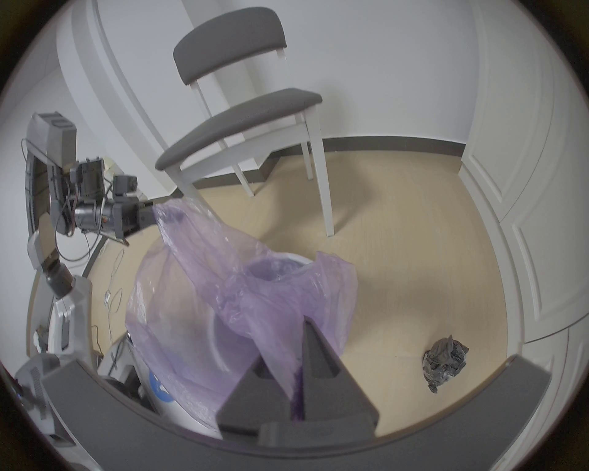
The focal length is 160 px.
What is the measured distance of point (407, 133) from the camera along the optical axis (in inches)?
26.00

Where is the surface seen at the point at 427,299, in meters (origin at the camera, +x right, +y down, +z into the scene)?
(0.377, 0.179, 0.348)

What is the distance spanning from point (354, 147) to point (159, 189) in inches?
57.41

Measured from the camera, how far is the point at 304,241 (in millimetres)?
575

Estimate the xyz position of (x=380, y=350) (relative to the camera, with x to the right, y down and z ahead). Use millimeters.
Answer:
(219, 291, 319)

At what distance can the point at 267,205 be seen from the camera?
0.751 metres

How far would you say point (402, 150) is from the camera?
748mm

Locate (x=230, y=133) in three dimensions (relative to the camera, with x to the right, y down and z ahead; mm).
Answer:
(-116, -186, 246)

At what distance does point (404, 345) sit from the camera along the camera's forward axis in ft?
1.002

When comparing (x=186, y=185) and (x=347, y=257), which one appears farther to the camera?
(x=347, y=257)

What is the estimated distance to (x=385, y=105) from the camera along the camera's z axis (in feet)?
1.937

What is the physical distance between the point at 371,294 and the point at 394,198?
40.9cm

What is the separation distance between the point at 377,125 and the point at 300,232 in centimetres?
72.9

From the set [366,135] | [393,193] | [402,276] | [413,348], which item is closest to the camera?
[413,348]

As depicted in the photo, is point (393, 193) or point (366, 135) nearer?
point (393, 193)

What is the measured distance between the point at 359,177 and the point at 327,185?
0.416 meters

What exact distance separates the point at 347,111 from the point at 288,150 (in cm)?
43.8

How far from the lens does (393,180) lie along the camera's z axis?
0.638m

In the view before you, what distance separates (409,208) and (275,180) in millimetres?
676

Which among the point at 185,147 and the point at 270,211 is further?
the point at 270,211

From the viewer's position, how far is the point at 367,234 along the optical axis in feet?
1.717

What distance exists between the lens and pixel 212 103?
0.516 meters

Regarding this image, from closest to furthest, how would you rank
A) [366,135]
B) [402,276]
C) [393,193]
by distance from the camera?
[402,276] < [393,193] < [366,135]
